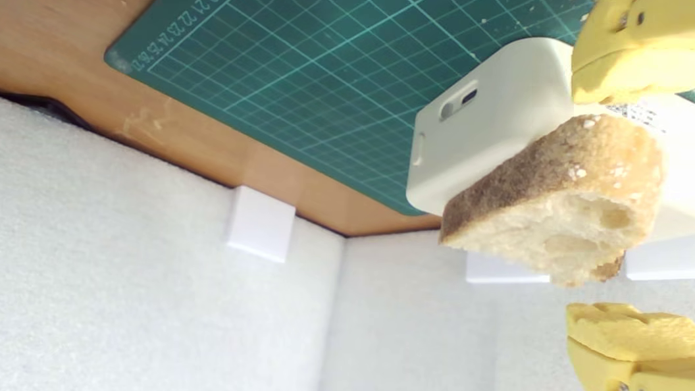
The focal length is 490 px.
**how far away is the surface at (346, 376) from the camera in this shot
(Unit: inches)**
21.5 inches.

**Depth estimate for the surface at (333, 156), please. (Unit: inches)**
16.3 inches.

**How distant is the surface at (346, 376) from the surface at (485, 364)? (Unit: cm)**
17.2 centimetres.

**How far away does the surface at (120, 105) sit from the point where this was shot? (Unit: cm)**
39.1 centimetres.

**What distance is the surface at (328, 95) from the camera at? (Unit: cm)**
32.4 centimetres.

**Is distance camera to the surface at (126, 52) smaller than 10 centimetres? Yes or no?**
No.

